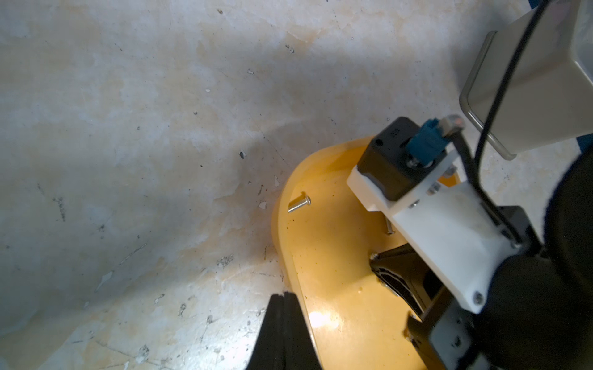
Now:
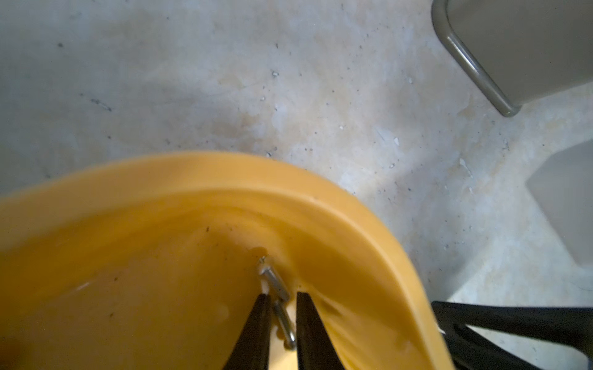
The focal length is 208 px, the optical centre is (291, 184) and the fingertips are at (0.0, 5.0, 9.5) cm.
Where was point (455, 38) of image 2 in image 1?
[472, 113]
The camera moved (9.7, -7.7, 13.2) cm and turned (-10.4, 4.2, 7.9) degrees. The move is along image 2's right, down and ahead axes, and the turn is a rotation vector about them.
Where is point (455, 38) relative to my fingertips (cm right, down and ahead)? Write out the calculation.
Match in image 1: (472, 113)
Lens distortion: small
With the camera's turn undone = (472, 113) rotated by (10.4, -4.2, -7.9) degrees = (448, 49)
Parallax in y = 49 − 38 = 11 px
Pixels from centre = 49 − 184 = -135 px
Depth = (focal length × move down − pixels from centre × move ahead) / parallax = (208 × (-7.7) − (-135) × 13.2) / 11 = (-1601.6 − (-1782)) / 11 = 180.4 / 11 = 16.4 cm
Right of the camera ≈ 13.0 cm
Down from the camera ≈ -10.8 cm
From the fingertips = (right, down, depth) − fingertips = (13.0, -10.8, 16.4) − (0.0, 5.0, 9.5) = (13.0, -15.8, 6.9) cm
Would closing now pinch that exact spot? no
